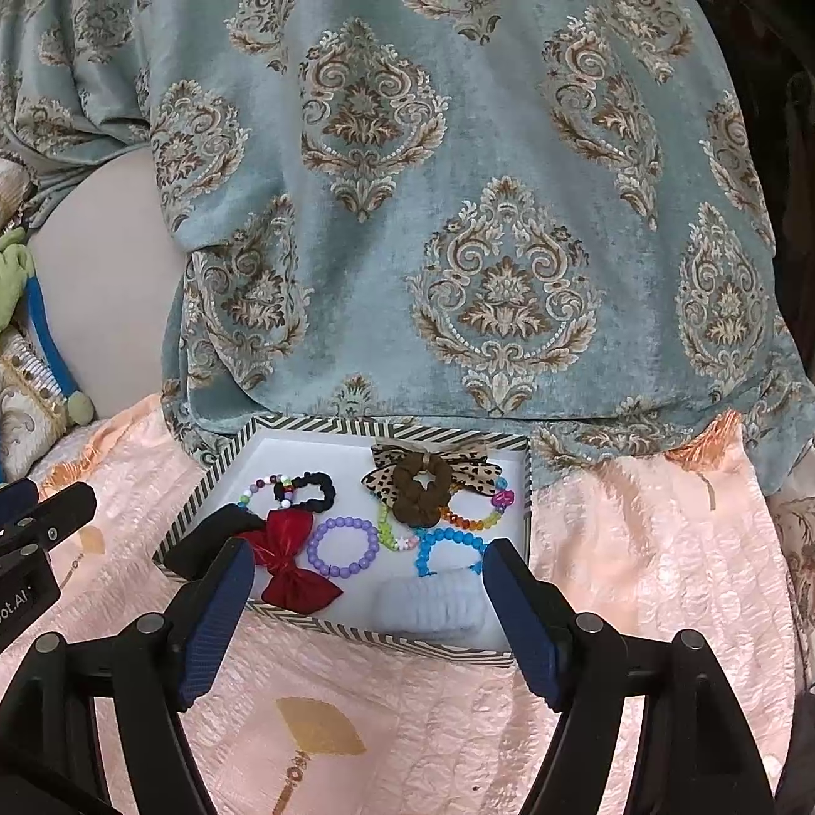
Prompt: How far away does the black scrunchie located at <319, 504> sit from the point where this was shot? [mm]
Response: 385 mm

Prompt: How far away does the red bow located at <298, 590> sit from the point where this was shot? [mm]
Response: 306 mm

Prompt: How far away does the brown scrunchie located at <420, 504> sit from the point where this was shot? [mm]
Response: 342 mm

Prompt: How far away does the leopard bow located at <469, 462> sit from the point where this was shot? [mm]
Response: 376 mm

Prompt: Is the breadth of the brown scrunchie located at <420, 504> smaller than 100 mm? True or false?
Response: True

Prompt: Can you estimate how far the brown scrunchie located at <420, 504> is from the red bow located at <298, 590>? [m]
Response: 0.131 m

